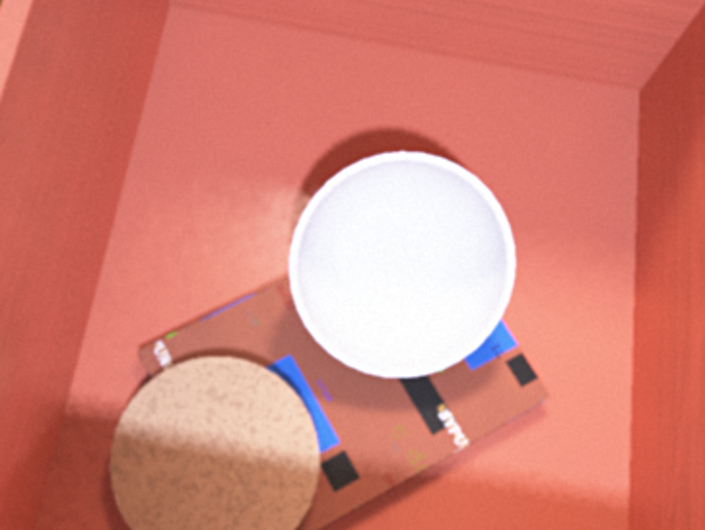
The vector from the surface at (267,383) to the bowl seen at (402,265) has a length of 9.3 cm.
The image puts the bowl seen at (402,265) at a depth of 50.1 cm.
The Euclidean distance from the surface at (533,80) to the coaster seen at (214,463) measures 29.2 cm.
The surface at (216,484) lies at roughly 45.6 cm from the camera.
